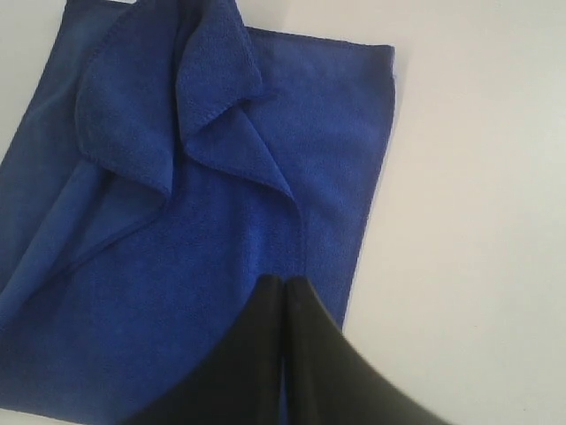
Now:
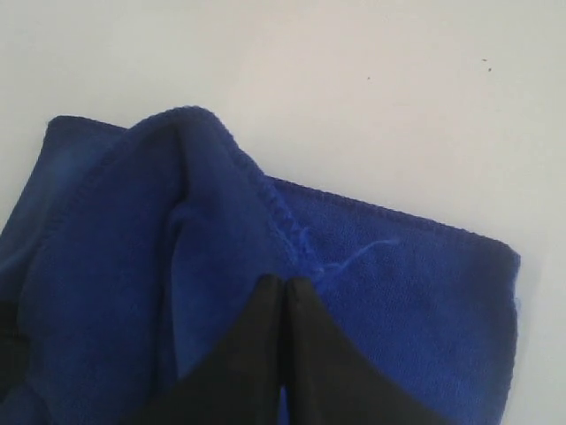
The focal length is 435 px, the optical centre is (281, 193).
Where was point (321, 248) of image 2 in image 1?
[279, 64]
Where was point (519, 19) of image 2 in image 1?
out of view
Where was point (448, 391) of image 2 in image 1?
[360, 130]
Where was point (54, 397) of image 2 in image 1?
[115, 167]
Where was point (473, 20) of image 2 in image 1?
out of view
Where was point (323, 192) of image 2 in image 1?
[277, 32]
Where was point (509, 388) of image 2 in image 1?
[393, 123]
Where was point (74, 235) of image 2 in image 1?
[110, 69]
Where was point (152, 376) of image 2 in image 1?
[178, 152]
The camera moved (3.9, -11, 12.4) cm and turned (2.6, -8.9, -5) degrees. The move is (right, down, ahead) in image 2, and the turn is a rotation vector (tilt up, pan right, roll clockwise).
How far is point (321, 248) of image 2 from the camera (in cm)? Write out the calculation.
Match in image 1: (279, 64)
Lens distortion: small
Without the rotation = (279, 64) rotated by (-2.6, 8.9, 5) degrees = (357, 87)
Parallax in y = 87 - 248 = -161 px
Pixels from centre = 87 - 193 = -106 px
Depth = (focal length * move down - pixels from centre * move ahead) / parallax = (435 * (-11) - (-106) * 12.4) / (-161) = (-4785 - (-1314.4)) / (-161) = -3470.6 / (-161) = 21.6 cm
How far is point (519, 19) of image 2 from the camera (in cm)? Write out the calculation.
Match in image 1: out of view, so can't triangulate
Depth by eye ~ 23.8 cm
